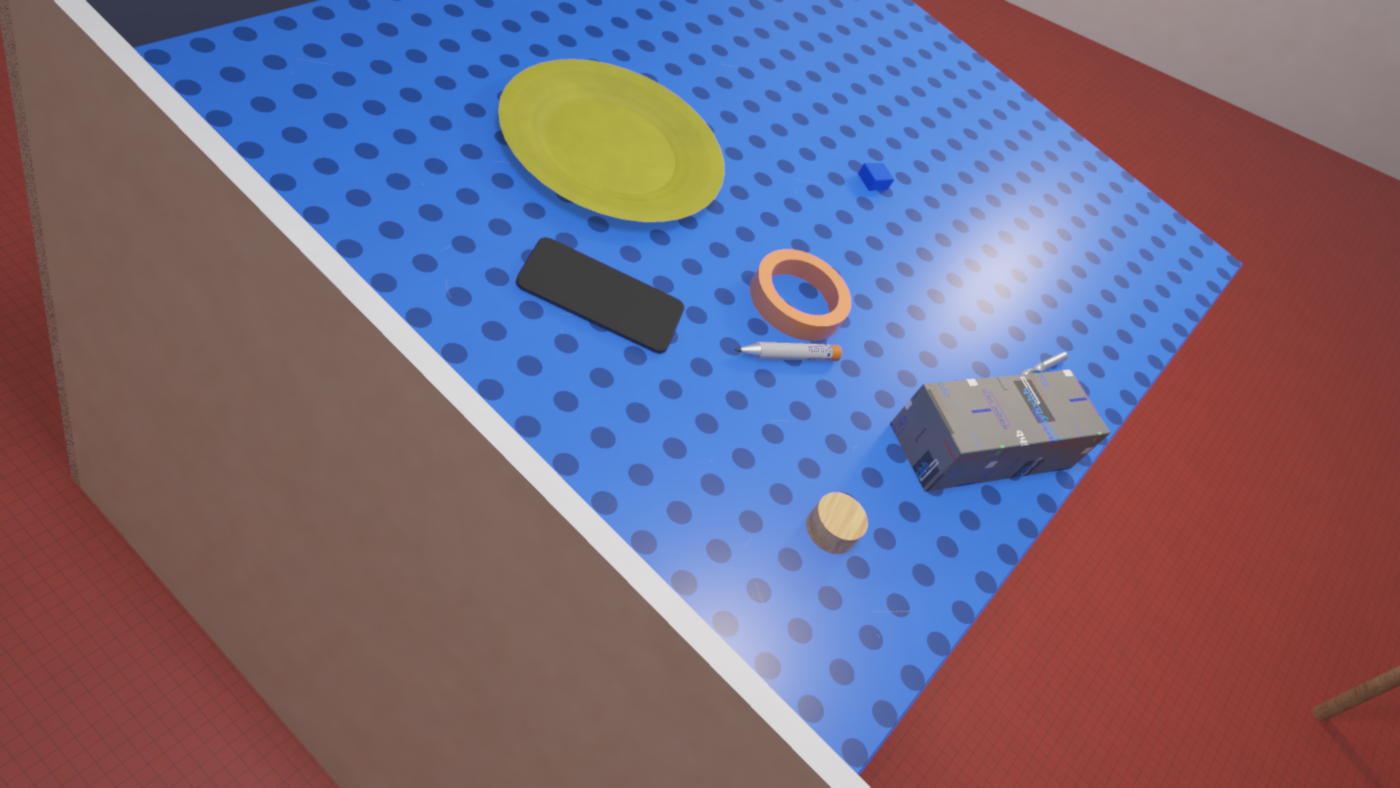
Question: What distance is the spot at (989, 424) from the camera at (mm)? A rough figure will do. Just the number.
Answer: 1003

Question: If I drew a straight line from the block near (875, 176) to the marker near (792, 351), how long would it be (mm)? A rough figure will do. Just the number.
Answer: 332

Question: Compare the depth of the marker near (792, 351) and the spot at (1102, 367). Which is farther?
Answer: spot at (1102, 367)

